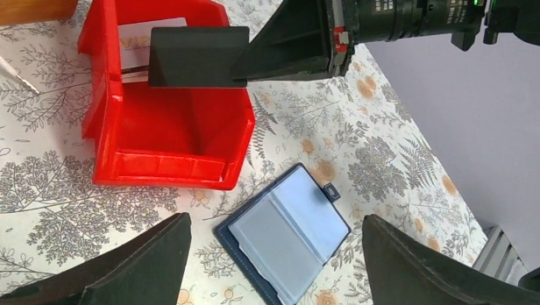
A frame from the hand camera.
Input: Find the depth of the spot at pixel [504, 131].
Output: 0.690 m
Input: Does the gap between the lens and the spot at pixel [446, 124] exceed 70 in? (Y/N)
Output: N
